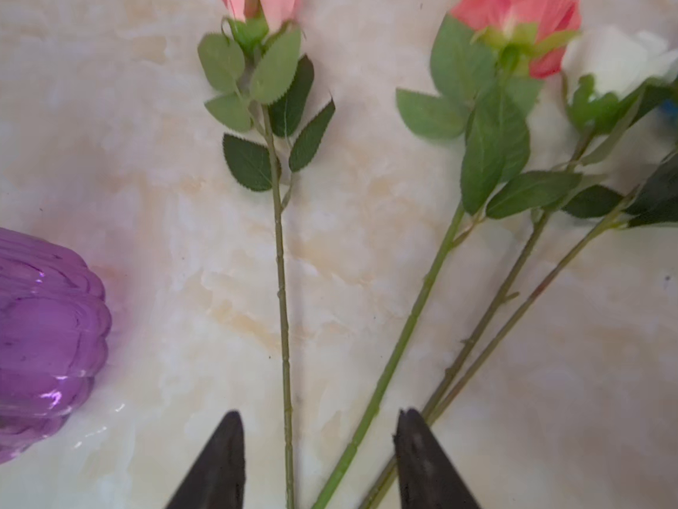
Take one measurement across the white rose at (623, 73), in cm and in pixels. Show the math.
Physical size ≈ 3.5 cm
Endpoints: (621, 97), (628, 34)
Apparent size = √((628 − 621)² + (97 − 34)²) = 63 px
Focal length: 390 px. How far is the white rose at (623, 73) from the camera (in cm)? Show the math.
Depth = focal length × physical size ÷ apparent size = 390 × 3.5 ÷ 63 = 21.7 cm
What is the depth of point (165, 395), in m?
0.216
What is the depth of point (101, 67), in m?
0.309
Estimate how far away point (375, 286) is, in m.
0.231
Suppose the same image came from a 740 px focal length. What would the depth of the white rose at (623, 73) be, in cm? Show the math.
Depth = focal length × physical size ÷ apparent size = 740 × 3.5 ÷ 63 = 41.1 cm
